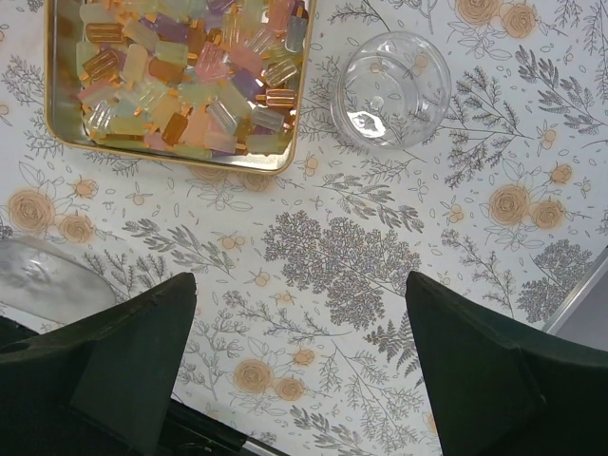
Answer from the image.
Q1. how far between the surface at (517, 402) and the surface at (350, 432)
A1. About 0.378m.

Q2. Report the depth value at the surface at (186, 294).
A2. About 0.137m.

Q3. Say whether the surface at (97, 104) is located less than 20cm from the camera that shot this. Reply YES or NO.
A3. NO.

